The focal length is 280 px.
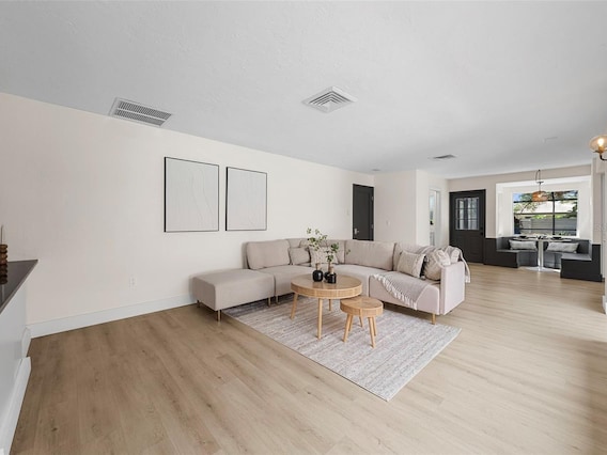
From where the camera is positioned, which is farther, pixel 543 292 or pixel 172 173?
pixel 543 292

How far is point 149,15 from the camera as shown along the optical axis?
1639 millimetres

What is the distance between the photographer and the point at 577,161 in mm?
6178

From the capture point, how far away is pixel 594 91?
281 cm

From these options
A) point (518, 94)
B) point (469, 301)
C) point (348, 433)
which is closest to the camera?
point (348, 433)

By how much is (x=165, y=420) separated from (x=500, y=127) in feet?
15.7

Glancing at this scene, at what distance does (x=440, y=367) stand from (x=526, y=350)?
103 centimetres

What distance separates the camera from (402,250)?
4.34 m

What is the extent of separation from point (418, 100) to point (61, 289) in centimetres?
430

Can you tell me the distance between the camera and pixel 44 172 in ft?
9.14

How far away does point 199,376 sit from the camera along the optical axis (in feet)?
7.15

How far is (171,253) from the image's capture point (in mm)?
3757

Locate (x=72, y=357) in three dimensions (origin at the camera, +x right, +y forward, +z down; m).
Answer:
(-2.06, 2.39, 1.15)

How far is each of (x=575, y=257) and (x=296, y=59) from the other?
7.15 m

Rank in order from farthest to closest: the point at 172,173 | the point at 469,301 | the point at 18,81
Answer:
the point at 469,301 → the point at 172,173 → the point at 18,81

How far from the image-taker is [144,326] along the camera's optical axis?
3.13m

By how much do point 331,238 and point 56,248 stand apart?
185 inches

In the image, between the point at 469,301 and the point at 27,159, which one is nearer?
the point at 27,159

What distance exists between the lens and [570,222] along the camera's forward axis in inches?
326

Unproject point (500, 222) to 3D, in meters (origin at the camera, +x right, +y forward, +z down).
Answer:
(5.84, 8.62, -0.14)

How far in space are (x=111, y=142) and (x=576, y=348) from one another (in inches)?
212

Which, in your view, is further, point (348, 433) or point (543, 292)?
point (543, 292)

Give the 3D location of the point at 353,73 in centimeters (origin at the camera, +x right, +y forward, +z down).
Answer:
(41, 237, -129)
